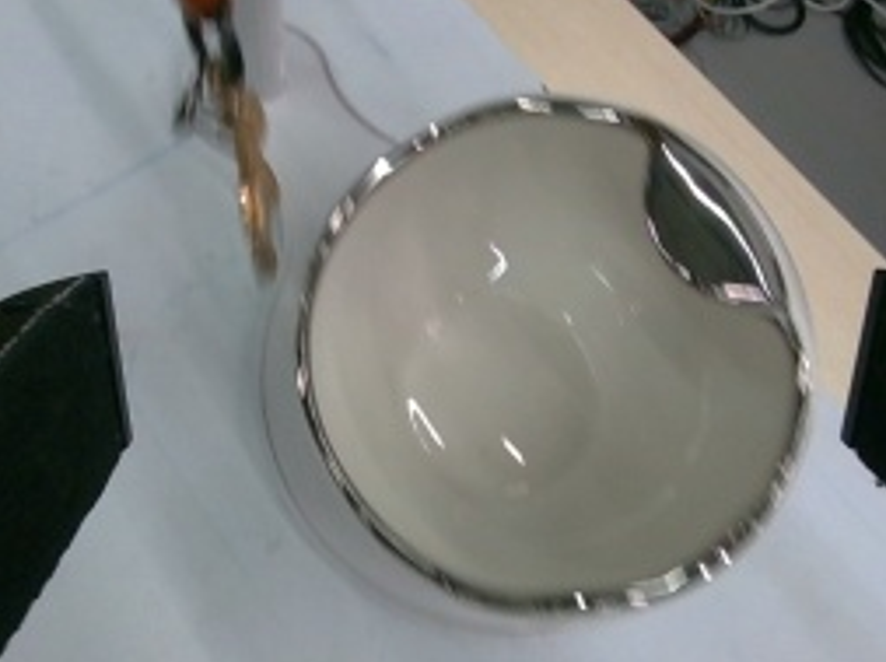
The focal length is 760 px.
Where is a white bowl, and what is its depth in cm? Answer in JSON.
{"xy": [541, 355], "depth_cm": 25.9}
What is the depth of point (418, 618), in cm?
24.0
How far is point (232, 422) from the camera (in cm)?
25.8
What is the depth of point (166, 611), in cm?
23.4
